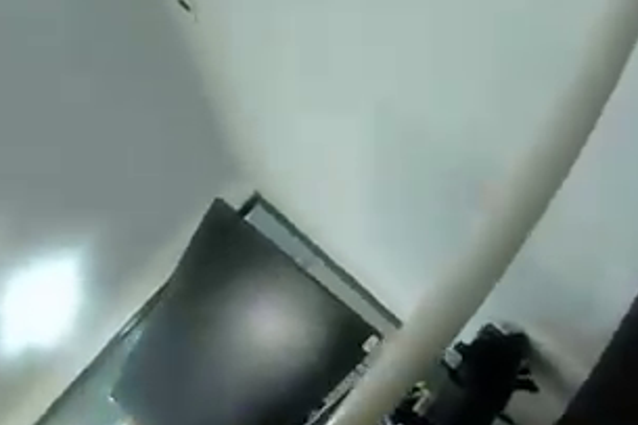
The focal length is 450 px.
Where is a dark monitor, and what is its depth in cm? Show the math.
Location: (245, 342)
Endpoints: (161, 298), (304, 418)
Size in the image = √((304 - 161)² + (418 - 298)²) = 187 px
Real size ≈ 37.0 cm
Distance = focal length × real size / size in the image = 450 × 37.0 / 187 = 89.0 cm
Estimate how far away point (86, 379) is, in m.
2.897
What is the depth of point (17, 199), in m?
1.548
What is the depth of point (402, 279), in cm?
207.0
